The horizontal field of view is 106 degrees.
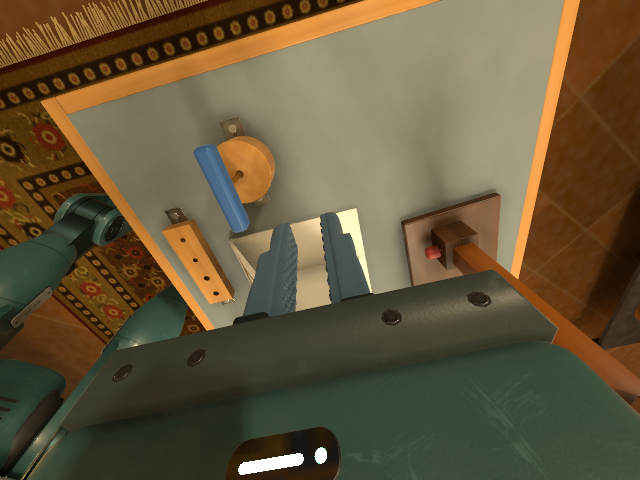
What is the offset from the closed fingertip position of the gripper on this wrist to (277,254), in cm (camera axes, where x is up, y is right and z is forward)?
(-1.2, -1.3, -3.5)

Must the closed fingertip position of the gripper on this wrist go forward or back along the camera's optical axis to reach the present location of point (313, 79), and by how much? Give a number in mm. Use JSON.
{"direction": "forward", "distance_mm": 114}

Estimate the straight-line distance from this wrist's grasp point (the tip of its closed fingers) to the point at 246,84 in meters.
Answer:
0.21

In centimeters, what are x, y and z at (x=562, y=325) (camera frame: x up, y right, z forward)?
(-7.2, 20.4, 20.3)

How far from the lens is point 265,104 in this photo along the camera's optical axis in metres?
0.28

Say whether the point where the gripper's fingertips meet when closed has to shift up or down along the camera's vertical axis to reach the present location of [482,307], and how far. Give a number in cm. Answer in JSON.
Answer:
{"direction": "down", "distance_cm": 2.1}

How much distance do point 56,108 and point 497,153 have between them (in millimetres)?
531

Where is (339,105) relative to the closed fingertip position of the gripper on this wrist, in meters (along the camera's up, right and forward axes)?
(0.152, 0.030, 0.128)

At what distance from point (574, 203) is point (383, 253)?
1484 mm

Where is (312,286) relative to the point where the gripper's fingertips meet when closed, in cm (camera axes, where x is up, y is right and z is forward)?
(-7.3, -0.4, 19.7)

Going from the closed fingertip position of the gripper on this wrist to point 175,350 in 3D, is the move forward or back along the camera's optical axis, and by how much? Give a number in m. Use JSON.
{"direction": "back", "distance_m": 0.087}

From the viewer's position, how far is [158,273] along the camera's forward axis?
4.197 feet

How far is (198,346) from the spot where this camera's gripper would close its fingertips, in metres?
0.10

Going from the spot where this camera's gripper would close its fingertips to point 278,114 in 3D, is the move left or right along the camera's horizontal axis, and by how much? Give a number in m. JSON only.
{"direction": "left", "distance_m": 0.041}

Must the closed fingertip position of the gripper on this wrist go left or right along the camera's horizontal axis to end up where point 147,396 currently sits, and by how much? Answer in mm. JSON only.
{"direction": "left", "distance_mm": 33}

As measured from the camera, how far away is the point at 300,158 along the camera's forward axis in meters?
0.31

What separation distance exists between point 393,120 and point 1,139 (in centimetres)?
148.7

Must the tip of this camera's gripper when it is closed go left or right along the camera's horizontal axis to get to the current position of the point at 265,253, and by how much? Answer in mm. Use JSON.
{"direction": "left", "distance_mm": 20}

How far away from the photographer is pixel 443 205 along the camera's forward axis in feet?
1.16

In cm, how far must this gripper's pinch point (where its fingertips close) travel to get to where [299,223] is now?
19.9
